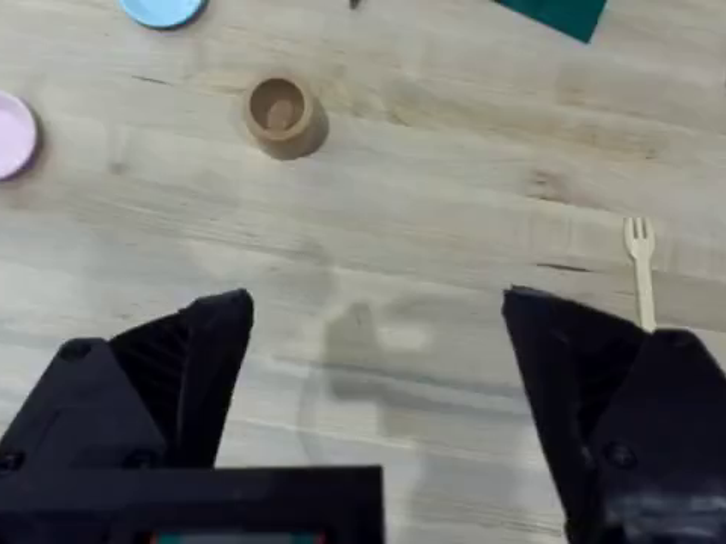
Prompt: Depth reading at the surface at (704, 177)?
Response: 500 mm

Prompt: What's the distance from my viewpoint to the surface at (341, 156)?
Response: 494 mm

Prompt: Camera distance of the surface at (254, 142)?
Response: 493 mm

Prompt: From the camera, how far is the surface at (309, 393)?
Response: 478 mm

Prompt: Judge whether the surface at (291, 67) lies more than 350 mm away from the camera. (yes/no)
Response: Yes

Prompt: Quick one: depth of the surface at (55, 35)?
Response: 496 mm

